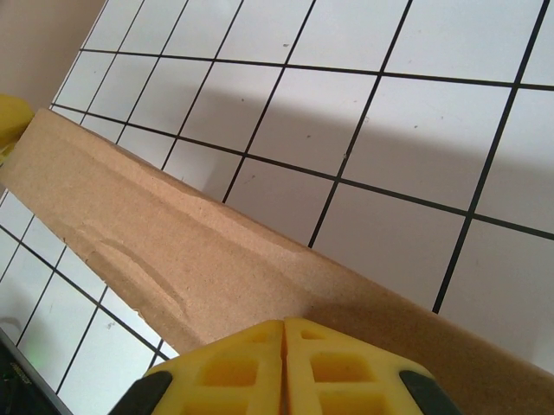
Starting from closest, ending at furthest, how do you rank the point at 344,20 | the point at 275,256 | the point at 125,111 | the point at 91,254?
the point at 275,256 < the point at 91,254 < the point at 344,20 < the point at 125,111

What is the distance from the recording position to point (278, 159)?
0.31 m

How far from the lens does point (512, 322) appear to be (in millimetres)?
202

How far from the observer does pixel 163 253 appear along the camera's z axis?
0.13m

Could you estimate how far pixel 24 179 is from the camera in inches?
7.25

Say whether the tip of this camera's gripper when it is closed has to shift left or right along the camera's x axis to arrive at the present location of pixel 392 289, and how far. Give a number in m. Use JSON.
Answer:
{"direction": "right", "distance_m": 0.078}

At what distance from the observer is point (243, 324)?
0.348 ft

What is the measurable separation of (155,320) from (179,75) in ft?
1.19

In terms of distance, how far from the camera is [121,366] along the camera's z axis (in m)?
0.32

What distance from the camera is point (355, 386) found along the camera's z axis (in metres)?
0.06

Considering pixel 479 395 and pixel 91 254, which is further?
pixel 91 254

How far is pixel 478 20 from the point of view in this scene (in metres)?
0.27

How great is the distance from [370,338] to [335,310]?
11 millimetres

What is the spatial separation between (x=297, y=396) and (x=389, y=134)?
0.818ft

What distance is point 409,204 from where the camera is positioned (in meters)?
0.25

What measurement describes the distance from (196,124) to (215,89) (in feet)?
0.14

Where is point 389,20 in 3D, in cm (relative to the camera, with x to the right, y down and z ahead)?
(10.0, -17.1, 30.3)

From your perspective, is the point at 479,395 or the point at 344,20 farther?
the point at 344,20

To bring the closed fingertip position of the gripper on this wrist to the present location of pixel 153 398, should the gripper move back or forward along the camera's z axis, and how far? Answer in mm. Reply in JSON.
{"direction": "back", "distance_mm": 37}

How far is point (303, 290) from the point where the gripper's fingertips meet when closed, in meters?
0.01

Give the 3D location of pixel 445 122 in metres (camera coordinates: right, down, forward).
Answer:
(0.126, -0.067, 0.254)

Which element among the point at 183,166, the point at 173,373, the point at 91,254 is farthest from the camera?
the point at 183,166

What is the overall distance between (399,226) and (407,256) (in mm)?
22

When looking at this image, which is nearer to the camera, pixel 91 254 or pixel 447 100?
pixel 91 254

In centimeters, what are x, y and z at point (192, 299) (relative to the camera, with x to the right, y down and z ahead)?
(-2.9, 3.0, 11.7)

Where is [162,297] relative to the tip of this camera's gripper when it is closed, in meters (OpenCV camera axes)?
(-0.043, -0.003, 0.029)

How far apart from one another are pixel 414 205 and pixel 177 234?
0.600ft
